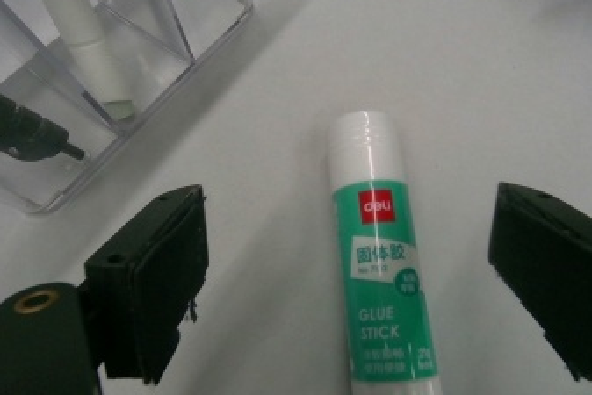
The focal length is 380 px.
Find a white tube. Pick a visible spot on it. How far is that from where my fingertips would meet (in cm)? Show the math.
Where the fingertips would meet: pixel (342, 209), depth ≈ 11.4 cm
White tube: pixel (106, 65), depth ≈ 12.9 cm
Ahead = object depth − fingertip depth = 12.9 − 11.4 = 1.5 cm
Right of the fingertips ≈ -7.9 cm
Down from the fingertips ≈ -4.8 cm
Straight-line distance = √(ahead² + right² + down²) = √(1.5² + (-7.9)² + (-4.8)²) = 9.4 cm
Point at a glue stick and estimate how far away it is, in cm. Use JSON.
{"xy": [390, 343], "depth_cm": 10.2}
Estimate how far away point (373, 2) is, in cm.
17.7
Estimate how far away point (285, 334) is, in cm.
12.6
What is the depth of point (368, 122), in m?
0.127
